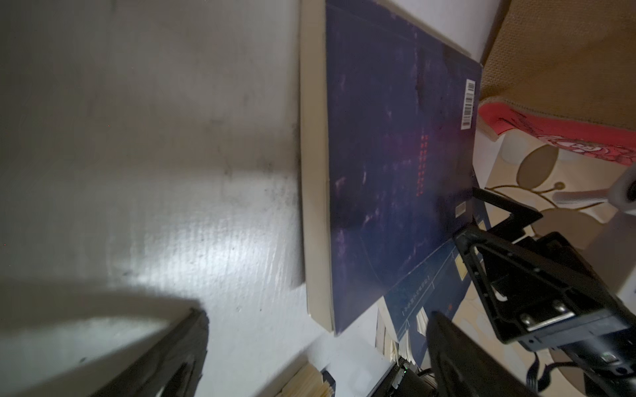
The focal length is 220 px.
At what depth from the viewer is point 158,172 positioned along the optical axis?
0.225 ft

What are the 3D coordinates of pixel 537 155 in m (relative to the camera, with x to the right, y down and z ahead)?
(0.516, -0.092, 0.518)

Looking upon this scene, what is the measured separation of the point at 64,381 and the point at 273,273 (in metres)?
0.076

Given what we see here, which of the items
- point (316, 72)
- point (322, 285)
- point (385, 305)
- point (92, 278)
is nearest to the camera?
point (92, 278)

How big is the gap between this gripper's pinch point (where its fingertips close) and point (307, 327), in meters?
0.073

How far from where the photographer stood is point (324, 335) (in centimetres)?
18.2

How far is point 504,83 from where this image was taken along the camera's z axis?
0.229m

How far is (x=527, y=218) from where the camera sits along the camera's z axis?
0.778 ft

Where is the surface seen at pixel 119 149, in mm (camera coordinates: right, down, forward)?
(-54, -12, 61)

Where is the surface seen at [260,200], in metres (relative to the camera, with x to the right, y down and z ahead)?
(-0.025, 0.001, 0.098)

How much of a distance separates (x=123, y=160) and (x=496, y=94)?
310 millimetres

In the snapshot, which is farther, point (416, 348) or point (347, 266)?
point (416, 348)

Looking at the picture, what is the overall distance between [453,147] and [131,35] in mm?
212

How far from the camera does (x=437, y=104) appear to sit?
0.508ft

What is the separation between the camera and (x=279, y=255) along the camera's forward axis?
117 millimetres

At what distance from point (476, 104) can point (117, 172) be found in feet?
0.895

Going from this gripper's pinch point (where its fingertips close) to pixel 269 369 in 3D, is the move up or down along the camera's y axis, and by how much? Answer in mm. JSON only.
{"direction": "down", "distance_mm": 54}

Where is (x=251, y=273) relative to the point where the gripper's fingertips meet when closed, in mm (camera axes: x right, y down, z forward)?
(-32, -16, 12)

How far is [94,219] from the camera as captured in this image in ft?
0.203

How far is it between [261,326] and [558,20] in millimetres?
345

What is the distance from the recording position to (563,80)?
0.668ft

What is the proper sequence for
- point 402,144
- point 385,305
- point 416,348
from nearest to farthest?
point 402,144 → point 385,305 → point 416,348

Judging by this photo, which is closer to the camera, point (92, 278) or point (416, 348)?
point (92, 278)

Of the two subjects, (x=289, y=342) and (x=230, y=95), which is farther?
(x=289, y=342)

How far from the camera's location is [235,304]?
10.7cm

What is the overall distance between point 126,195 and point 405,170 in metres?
0.134

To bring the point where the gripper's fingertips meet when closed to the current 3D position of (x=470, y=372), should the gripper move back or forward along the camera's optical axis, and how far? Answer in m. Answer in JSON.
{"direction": "back", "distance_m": 0.027}
